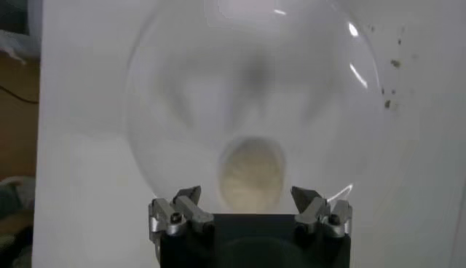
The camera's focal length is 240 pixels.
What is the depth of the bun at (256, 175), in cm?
32.1
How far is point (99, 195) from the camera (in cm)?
29.4
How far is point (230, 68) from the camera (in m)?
0.297
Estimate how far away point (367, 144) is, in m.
0.327
